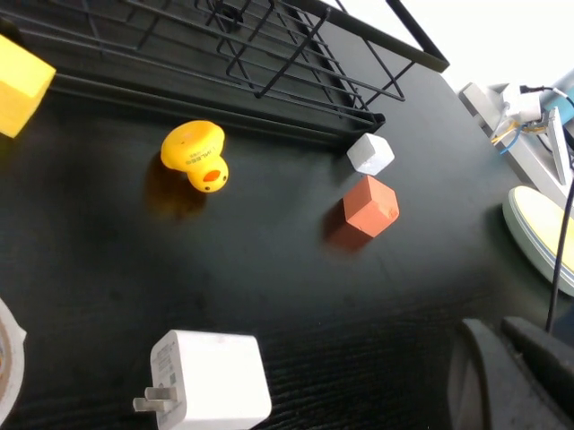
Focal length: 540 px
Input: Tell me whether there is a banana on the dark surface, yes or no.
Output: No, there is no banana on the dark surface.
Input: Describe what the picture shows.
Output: A dark tabletop holds a yellow rubber duck, a white power adapter, a few colored blocks and a black wire rack, with some wires and a round pale object off to the right.
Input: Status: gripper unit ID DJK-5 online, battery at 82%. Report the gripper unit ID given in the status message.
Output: The gripper unit ID is DJK-5.
Input: please estimate depth for the white plug adapter at pixel (x=208, y=381)
(in millimetres)
Output: 266 mm
Input: Which object has the greater depth, the spot at pixel (x=212, y=219) or the spot at pixel (x=15, y=157)?
Output: the spot at pixel (x=212, y=219)
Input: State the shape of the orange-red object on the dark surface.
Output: The orange-red object is shaped like a cube.
